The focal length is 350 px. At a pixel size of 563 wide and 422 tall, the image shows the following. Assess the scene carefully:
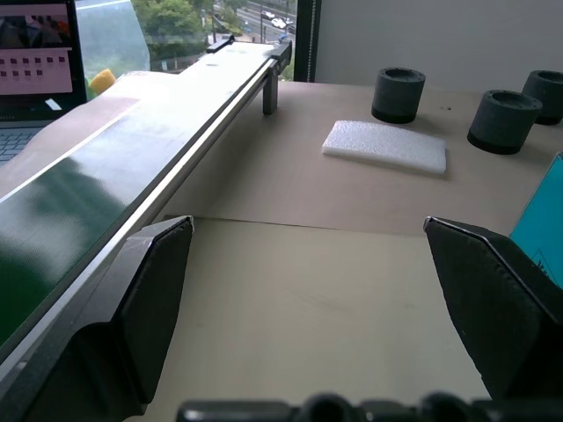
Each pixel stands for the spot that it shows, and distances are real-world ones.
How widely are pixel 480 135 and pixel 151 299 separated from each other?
0.452 meters

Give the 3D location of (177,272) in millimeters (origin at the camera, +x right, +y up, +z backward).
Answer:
(-26, -15, -87)

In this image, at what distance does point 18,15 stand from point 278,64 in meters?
0.375

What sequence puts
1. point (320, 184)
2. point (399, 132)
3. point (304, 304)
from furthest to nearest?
point (399, 132) > point (320, 184) > point (304, 304)

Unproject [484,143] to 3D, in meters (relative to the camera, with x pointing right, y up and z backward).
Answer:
(0.246, 0.083, -0.414)

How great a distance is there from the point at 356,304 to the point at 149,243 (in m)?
0.184

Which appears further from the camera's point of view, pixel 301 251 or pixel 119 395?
pixel 301 251

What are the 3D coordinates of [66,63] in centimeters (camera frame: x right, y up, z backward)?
(-31.1, 21.6, -49.5)

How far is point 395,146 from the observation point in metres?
0.397

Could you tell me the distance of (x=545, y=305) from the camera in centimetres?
6.1

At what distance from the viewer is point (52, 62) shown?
49.3 cm

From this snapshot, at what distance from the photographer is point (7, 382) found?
0.114m

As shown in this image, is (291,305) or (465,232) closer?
(465,232)

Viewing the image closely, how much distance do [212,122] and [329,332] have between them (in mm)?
203

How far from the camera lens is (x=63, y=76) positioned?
0.498 m

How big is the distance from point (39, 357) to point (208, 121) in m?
0.270

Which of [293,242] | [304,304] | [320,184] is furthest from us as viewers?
[320,184]

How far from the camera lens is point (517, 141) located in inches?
15.87

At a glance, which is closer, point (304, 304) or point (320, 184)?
point (304, 304)

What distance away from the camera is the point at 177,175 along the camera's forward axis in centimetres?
24.2

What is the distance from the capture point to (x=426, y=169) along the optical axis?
36.8 centimetres

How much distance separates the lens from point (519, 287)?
0.065m

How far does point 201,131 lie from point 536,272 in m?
0.264
